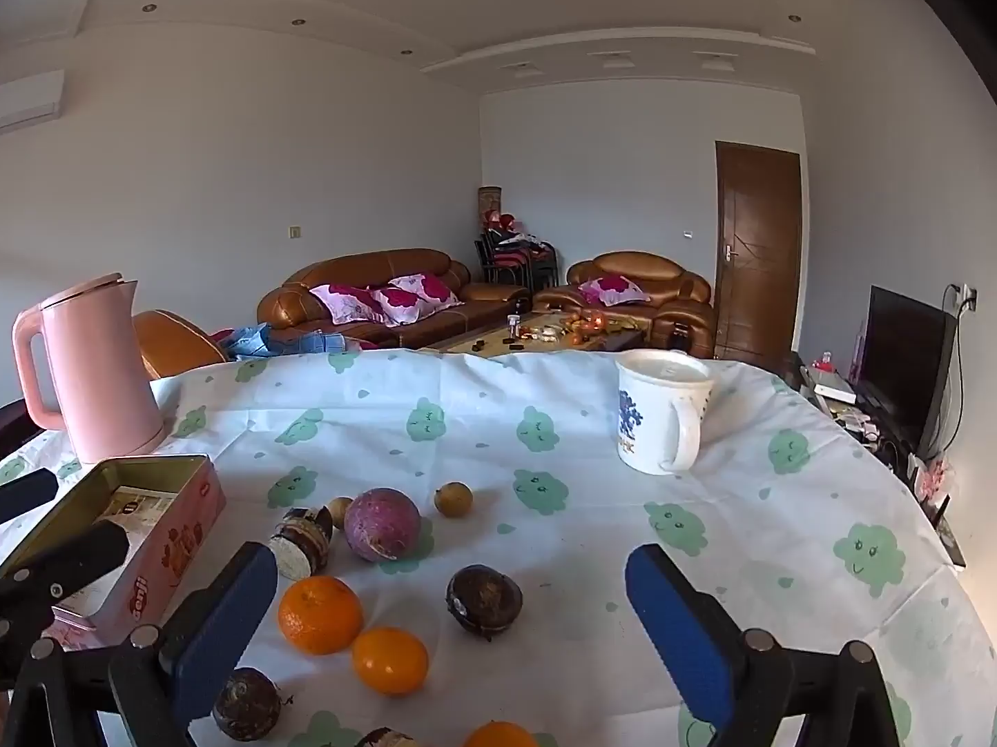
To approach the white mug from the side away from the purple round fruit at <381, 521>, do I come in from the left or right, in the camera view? Right
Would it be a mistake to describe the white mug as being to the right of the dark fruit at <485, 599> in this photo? No
